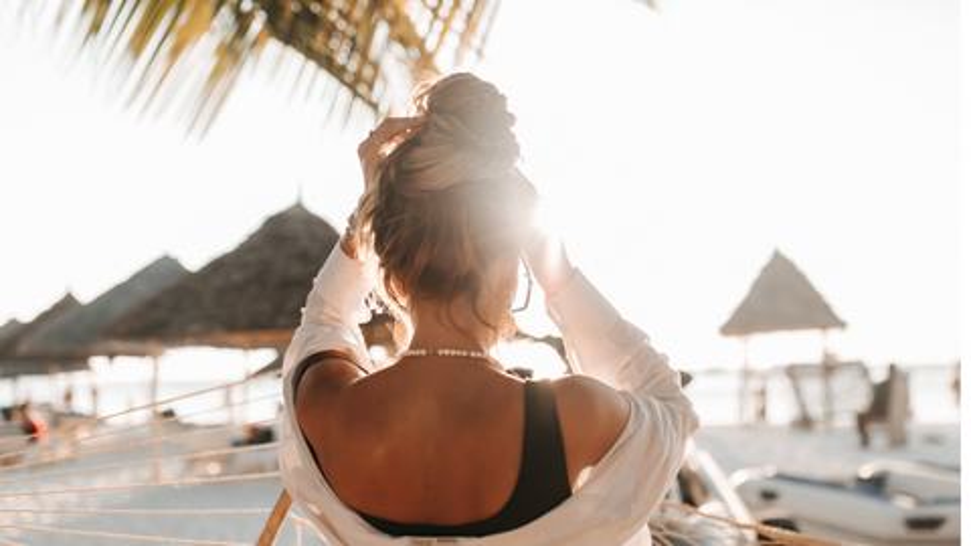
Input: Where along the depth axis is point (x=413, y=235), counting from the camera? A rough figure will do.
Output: 1.3 m
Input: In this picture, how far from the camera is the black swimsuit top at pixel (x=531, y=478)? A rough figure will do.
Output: 1.2 m
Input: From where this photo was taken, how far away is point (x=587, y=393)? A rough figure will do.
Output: 1.2 m
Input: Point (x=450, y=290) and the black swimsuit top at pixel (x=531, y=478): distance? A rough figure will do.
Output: 0.3 m
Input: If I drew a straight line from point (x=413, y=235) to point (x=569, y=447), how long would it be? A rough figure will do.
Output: 0.4 m
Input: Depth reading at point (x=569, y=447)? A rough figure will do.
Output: 1.2 m
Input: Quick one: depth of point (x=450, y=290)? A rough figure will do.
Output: 1.3 m
